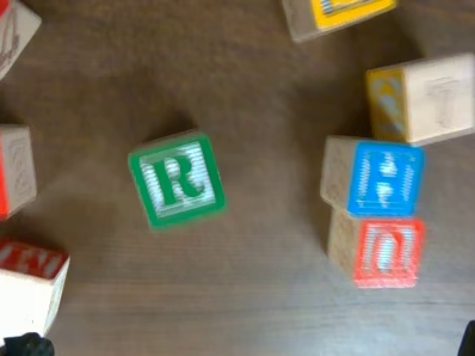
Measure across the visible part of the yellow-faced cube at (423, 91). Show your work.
Physical size ≈ 3.2 cm
Opposite edges: (419, 61), (432, 142)
Size in pixels = √((432 − 419)² + (142 − 61)²) = 82 px
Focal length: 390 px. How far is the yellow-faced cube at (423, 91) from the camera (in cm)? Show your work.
Distance from the camera = focal length × physical size / size in pixels = 390 × 3.2 / 82 = 15.2 cm
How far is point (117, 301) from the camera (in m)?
0.18
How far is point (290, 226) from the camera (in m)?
0.19
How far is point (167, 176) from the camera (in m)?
0.14
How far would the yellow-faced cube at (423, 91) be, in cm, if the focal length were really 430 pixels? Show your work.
Distance from the camera = focal length × physical size / size in pixels = 430 × 3.2 / 82 = 16.8 cm
